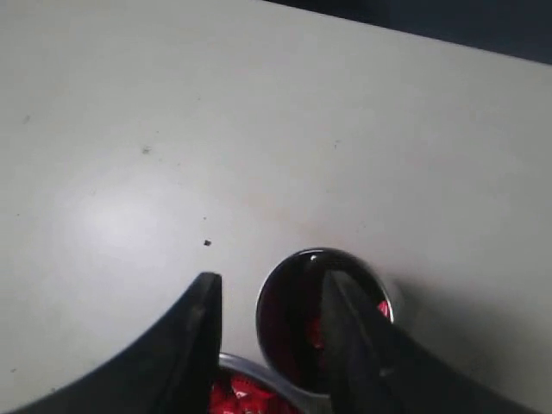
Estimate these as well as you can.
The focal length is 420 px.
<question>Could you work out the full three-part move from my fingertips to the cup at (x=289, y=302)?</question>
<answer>9 millimeters right, then 65 millimeters down, then 91 millimeters forward</answer>
